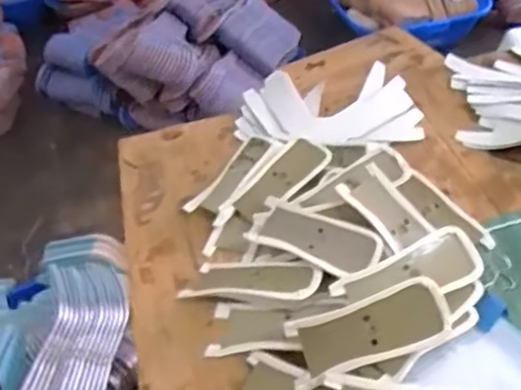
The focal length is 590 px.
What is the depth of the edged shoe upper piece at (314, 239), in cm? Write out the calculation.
Edges: (254, 218), (380, 261)
Physical size ≈ 11.7 cm
Apparent size = √((380 - 254)² + (261 - 218)²) = 133 px
Depth = focal length × physical size / apparent size = 590 × 11.7 / 133 = 51.9 cm
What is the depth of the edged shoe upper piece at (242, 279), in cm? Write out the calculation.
Edges: (195, 279), (321, 282)
Physical size ≈ 10.8 cm
Apparent size = √((321 - 195)² + (282 - 279)²) = 126 px
Depth = focal length × physical size / apparent size = 590 × 10.8 / 126 = 50.6 cm
